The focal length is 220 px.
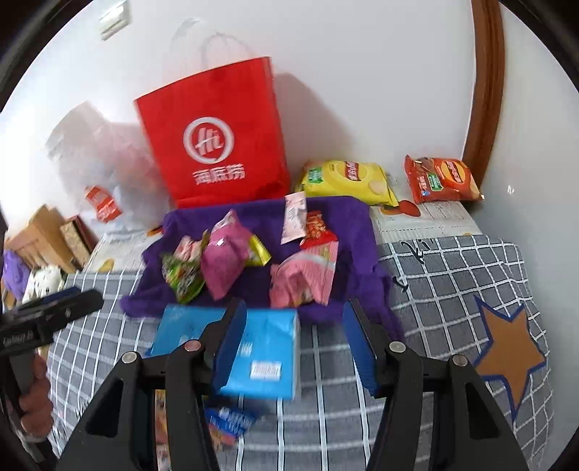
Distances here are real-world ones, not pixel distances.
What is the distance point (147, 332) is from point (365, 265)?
31.8 centimetres

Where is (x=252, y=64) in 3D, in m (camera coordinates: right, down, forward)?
(-0.058, -0.246, 0.223)

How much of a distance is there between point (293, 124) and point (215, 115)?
178 mm

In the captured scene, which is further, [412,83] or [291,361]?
[412,83]

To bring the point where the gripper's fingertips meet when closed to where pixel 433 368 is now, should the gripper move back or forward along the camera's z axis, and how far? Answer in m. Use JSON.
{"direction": "back", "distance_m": 0.067}

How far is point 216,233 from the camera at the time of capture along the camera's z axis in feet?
0.92

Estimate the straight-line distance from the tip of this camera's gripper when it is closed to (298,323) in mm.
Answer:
92

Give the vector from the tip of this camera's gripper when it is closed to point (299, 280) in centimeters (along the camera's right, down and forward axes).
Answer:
(0.4, 0.1, 11.5)

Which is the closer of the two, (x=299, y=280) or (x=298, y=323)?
(x=298, y=323)

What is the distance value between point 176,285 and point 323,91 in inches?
16.70

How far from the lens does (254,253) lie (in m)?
0.29

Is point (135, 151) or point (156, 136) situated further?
point (135, 151)

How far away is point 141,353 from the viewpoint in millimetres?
232

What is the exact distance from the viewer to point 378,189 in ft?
1.26

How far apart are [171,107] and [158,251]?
237 mm

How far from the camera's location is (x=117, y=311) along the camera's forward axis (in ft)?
0.91

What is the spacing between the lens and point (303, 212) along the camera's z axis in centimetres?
32.4

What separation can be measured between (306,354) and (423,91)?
53.3 cm

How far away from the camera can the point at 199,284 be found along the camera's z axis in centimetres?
28.9

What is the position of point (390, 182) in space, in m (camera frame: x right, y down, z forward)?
(0.217, -0.146, 0.458)

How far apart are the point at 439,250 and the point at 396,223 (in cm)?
9.2

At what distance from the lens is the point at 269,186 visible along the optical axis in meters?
0.38

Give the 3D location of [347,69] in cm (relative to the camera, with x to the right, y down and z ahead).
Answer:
(10.2, -33.8, 31.8)

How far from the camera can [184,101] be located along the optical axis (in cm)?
25.7

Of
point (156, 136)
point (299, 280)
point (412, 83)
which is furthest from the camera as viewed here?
point (412, 83)

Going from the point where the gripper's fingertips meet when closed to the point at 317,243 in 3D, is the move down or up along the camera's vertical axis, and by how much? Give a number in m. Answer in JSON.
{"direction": "up", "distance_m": 0.040}

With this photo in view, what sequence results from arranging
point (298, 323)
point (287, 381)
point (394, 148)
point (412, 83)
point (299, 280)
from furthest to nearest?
1. point (394, 148)
2. point (412, 83)
3. point (299, 280)
4. point (298, 323)
5. point (287, 381)
